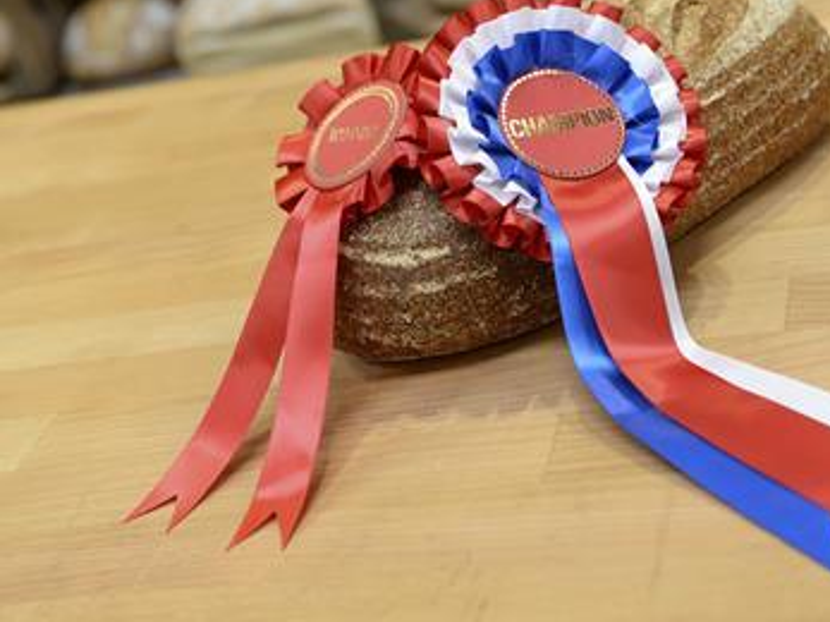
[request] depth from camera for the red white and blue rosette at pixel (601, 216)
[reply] About 35.7 inches
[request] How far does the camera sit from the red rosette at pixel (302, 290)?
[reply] About 36.3 inches
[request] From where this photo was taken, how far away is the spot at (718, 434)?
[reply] About 33.2 inches
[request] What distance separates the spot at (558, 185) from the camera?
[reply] About 35.8 inches
